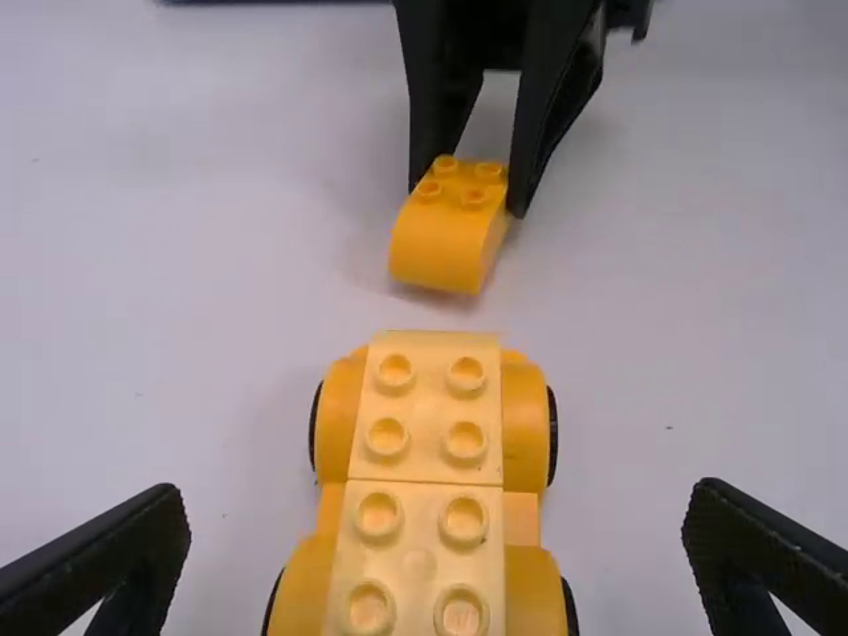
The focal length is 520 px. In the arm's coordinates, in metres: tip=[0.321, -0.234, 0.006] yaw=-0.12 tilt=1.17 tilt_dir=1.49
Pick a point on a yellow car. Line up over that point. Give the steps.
Yellow car: pixel (418, 484)
Where the gripper would land: (439, 518)
Offset right in the image ≈ -0.004 m
Offset up in the image ≈ 0.008 m
Image right, in the arm's axes = (cos(yaw), sin(yaw)) = (cos(-0.12), sin(-0.12)) = (0.993, -0.120)
Image up, in the arm's axes = (-sin(yaw), cos(yaw)) = (0.120, 0.993)
Move = offset right · image right + offset up · image up = -0.004 · (0.993, -0.120) + 0.008 · (0.120, 0.993) = (-0.003, 0.008) m
Goal = tip + move = (0.321, -0.234) + (-0.003, 0.008) = (0.318, -0.226) m
Length of the move = √((-0.003)² + 0.008²) = 0.009 m
Lined up before moving (within 0.02 m)? 0.009 < 0.02, so yes
